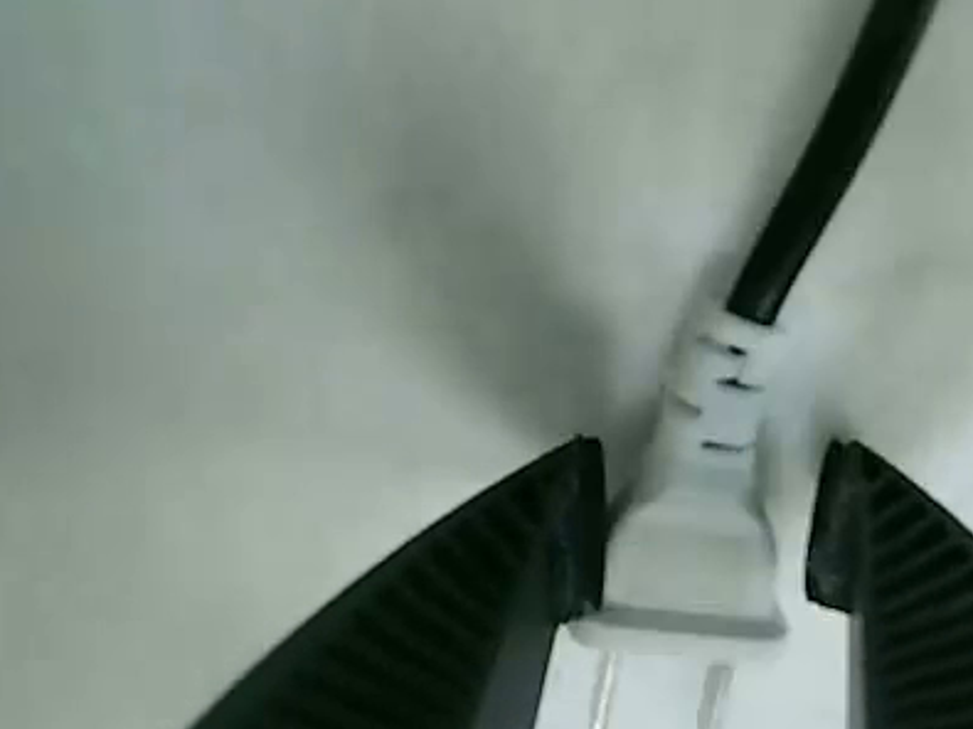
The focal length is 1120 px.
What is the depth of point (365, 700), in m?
0.091
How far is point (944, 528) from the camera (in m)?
0.110
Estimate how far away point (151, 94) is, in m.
0.109
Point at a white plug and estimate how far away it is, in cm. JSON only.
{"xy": [693, 552], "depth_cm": 12.3}
